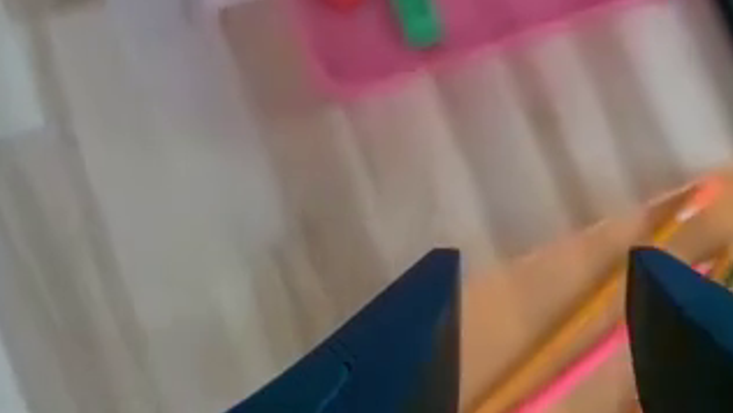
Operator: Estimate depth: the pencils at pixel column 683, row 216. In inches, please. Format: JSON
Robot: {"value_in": 15.7}
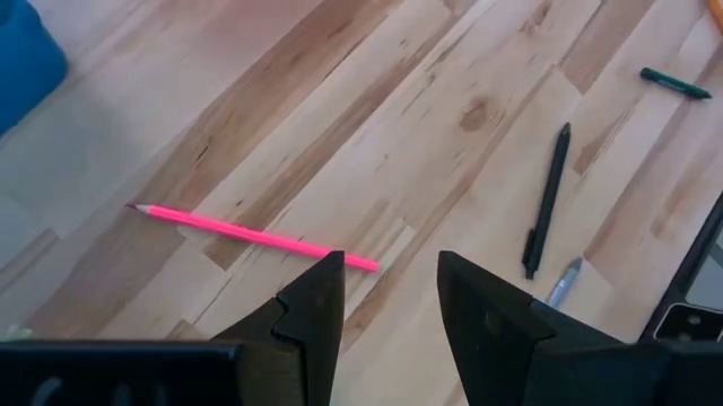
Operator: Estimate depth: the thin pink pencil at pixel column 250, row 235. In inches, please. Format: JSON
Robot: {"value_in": 10.1}
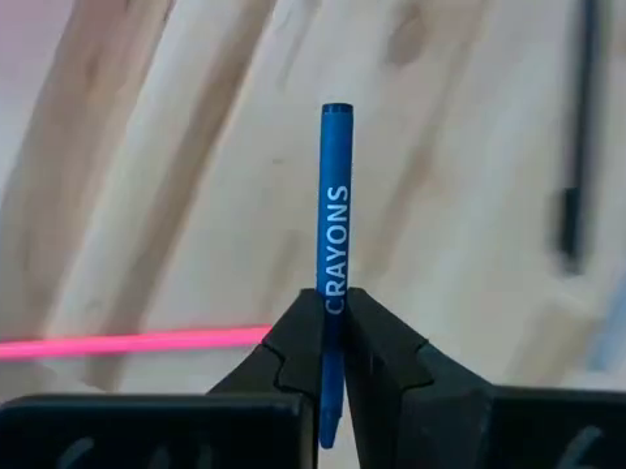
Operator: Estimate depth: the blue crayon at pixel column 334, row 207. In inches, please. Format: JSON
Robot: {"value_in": 3.6}
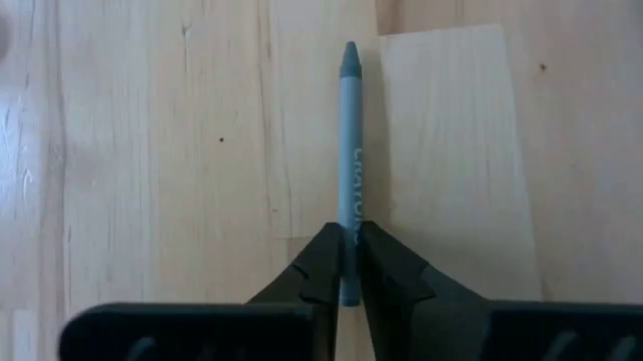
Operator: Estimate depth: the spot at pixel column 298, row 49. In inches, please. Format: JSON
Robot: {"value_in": 4.0}
